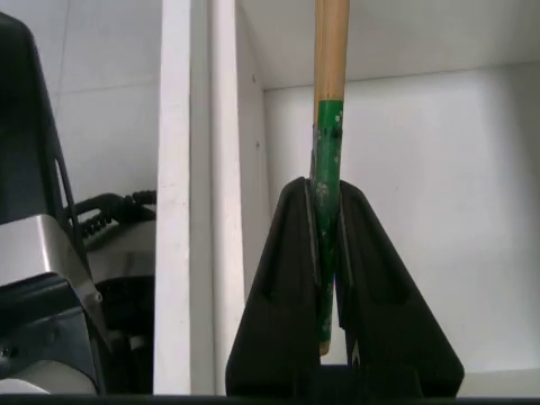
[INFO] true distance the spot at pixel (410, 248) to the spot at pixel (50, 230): 30.7 cm.
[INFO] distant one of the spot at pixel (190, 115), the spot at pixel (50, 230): The spot at pixel (50, 230).
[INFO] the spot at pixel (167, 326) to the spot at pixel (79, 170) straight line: 80.8 cm.
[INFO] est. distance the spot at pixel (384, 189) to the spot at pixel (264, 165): 11.7 cm.
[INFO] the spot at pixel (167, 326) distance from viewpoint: 17.5 cm.
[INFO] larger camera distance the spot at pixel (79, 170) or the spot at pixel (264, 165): The spot at pixel (79, 170).
